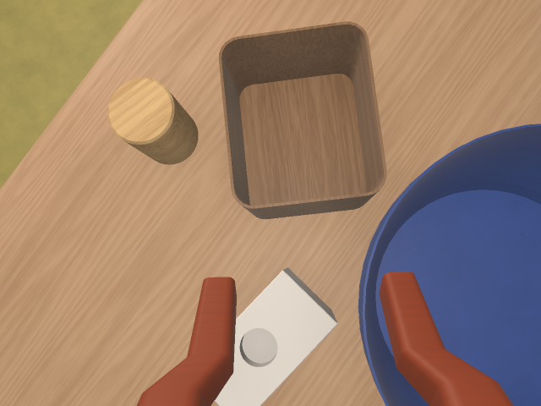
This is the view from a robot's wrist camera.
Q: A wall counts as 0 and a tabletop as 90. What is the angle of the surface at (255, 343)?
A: 90°
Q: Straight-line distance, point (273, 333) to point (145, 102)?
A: 6.2 inches
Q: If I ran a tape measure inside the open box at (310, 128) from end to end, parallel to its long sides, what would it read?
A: 3.9 inches
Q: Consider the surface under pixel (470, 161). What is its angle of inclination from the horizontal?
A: 79°
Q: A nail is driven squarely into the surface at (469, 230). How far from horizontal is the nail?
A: 90°
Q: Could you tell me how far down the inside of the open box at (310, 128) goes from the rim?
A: 2.9 inches
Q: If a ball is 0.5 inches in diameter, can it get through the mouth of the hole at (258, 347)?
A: yes
